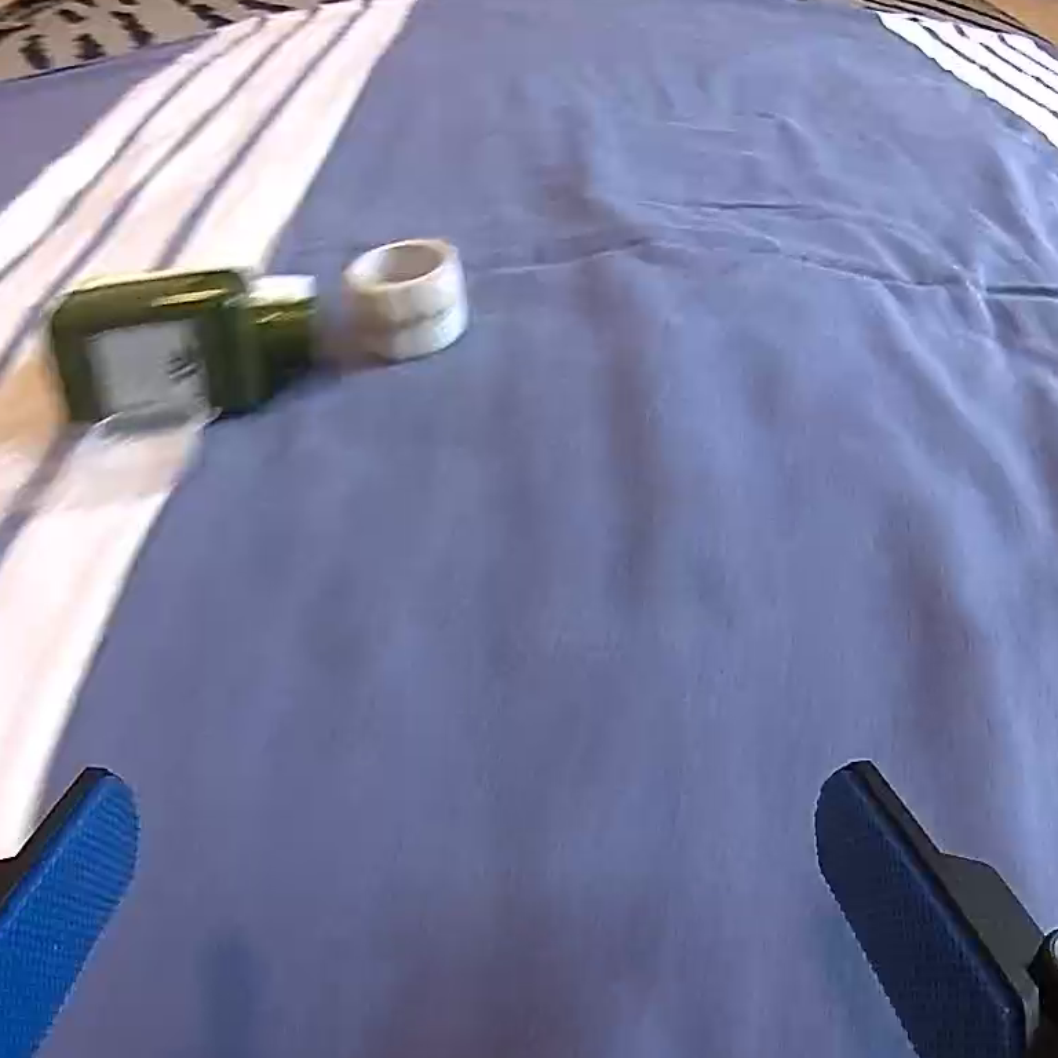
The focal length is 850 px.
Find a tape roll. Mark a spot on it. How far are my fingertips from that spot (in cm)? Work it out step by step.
Where the fingertips would meet: pixel (476, 779), depth: about 12.9 cm
Tape roll: pixel (405, 287), depth: about 23.5 cm
Forward = object depth - fingertip depth = 23.5 - 12.9 = 10.6 cm
Right of the fingertips: about -1.9 cm
Down from the fingertips: about -11.0 cm
Straight-line distance = sqrt(forward^2 + right^2 + down^2) = sqrt(10.6^2 + (-1.9)^2 + (-11.0)^2) = 15.4 cm
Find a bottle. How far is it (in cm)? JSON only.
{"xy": [145, 349], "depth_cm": 22.6}
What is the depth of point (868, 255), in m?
0.291
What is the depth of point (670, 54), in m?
0.489
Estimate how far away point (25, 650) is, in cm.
17.9
